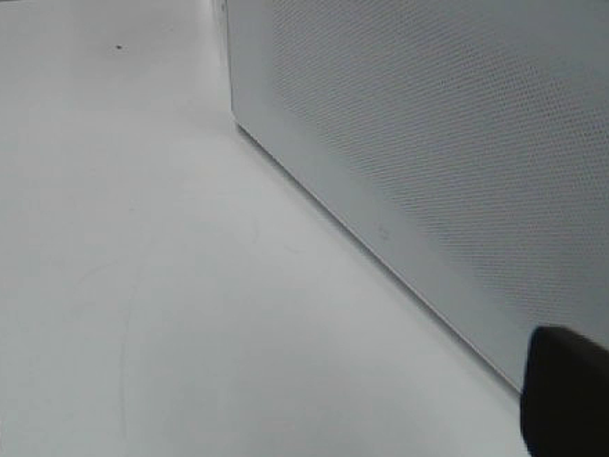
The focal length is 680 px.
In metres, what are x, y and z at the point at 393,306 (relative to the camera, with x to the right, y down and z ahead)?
(0.057, 0.050, 0.442)

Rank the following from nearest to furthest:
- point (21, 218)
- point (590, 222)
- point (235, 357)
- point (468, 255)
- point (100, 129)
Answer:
point (590, 222), point (468, 255), point (235, 357), point (21, 218), point (100, 129)

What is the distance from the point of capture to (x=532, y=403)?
12.2 cm

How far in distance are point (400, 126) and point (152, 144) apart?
0.242 metres

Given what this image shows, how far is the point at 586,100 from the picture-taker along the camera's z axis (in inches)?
10.49

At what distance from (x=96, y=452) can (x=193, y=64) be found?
0.362 meters

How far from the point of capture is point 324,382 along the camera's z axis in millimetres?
405

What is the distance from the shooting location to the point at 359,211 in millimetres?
454

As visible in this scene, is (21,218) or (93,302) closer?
(93,302)

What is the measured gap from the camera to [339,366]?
412mm

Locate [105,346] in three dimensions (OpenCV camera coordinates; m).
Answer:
(-0.123, 0.073, 0.416)

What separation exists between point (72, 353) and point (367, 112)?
22.9 centimetres

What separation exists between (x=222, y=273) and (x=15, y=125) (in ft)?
0.773

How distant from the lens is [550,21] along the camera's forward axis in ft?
0.867

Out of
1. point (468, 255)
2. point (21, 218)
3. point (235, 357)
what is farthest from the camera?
point (21, 218)

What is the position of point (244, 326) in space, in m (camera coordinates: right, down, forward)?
(-0.038, 0.062, 0.429)

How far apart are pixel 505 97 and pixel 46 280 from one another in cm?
31.1

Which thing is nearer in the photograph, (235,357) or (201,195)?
(235,357)

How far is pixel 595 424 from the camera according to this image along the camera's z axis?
0.336 ft

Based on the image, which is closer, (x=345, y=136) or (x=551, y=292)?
(x=551, y=292)

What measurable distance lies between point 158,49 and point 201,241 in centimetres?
24.0

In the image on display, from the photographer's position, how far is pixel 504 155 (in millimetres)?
316

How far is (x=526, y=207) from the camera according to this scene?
1.045 feet
